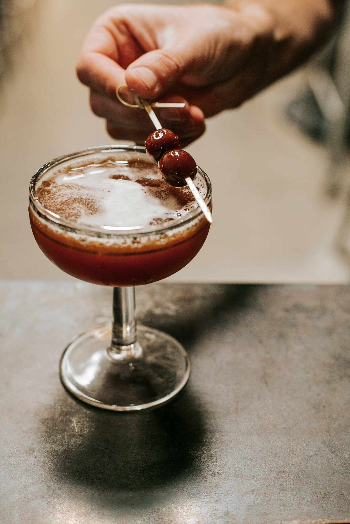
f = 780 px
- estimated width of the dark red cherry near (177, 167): 19 millimetres
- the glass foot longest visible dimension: 72 millimetres
